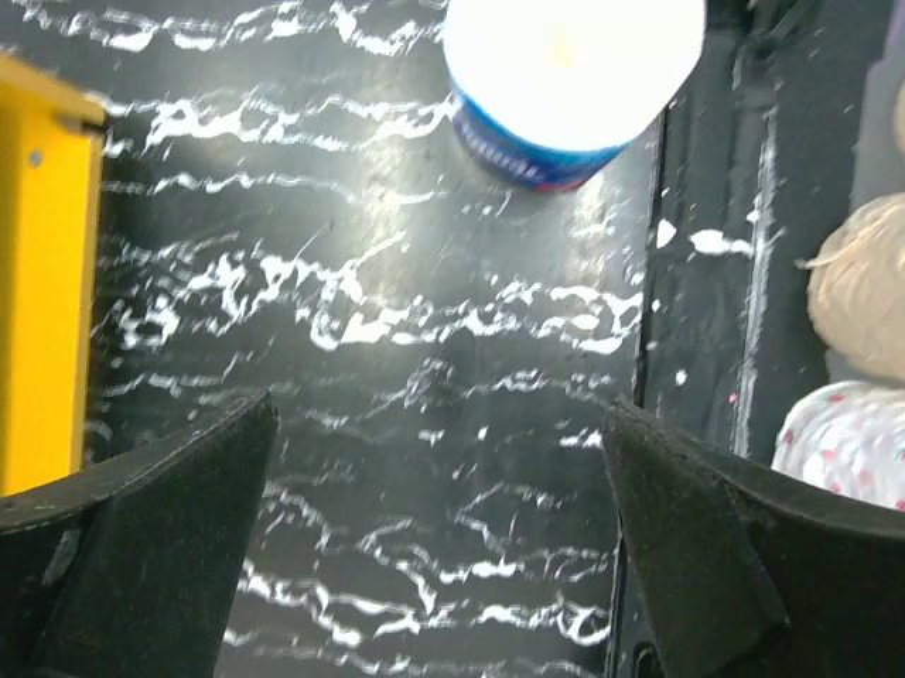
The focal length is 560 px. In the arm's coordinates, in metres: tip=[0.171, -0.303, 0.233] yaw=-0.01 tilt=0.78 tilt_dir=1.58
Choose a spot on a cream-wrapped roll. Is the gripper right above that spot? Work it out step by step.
Cream-wrapped roll: at (856, 290)
Where the gripper would land: (449, 342)
Offset right in the image ≈ 0.227 m
Offset up in the image ≈ 0.033 m
Image right, in the arm's axes = (cos(yaw), sin(yaw)) = (cos(-0.01), sin(-0.01)) = (1.000, -0.010)
Image up, in the arm's axes = (-sin(yaw), cos(yaw)) = (0.010, 1.000)
Move = offset right * image right + offset up * image up = 0.227 * (1.000, -0.010) + 0.033 * (0.010, 1.000) = (0.227, 0.031) m
Goal = tip + move = (0.171, -0.303) + (0.227, 0.031) = (0.398, -0.272) m
Distance to move = sqrt(0.227^2 + 0.031^2) = 0.229 m
Lined up (within 0.02 m)? 0.229 >= 0.02, so no
